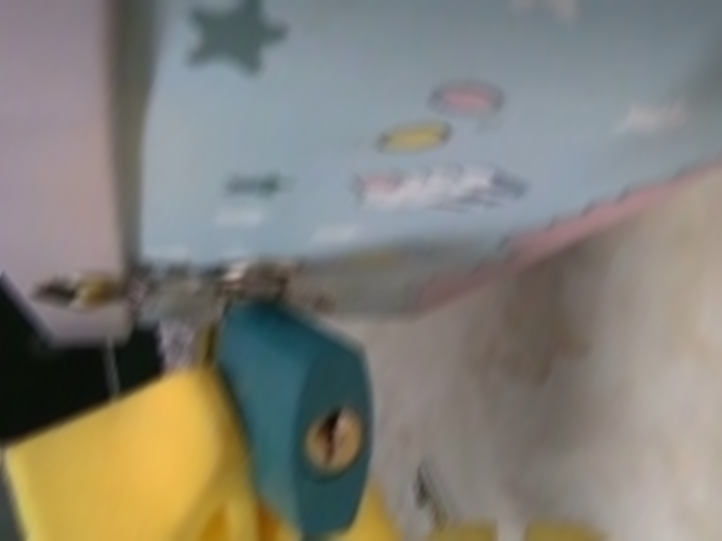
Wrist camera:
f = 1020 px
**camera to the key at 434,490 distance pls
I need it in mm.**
roughly 317 mm

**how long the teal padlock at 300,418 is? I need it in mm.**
roughly 32 mm

